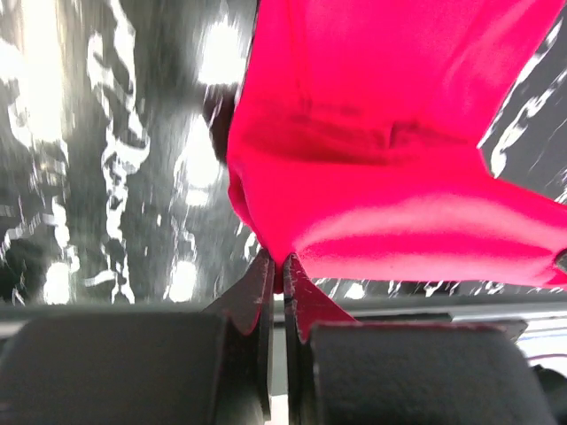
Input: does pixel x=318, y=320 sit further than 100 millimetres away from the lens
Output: No
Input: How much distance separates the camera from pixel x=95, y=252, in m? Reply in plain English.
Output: The distance between the lens and pixel x=95, y=252 is 0.252 metres.
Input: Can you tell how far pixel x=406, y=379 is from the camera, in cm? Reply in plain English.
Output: The distance between the lens and pixel x=406, y=379 is 3.3 centimetres.
